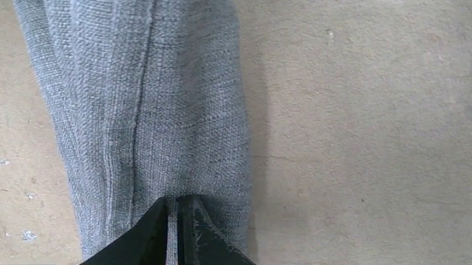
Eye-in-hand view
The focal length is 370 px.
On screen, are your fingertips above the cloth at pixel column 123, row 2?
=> no
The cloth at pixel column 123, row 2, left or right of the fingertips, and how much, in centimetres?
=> 1.3 centimetres left
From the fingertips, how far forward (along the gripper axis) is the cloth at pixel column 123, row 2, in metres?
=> 0.017 metres
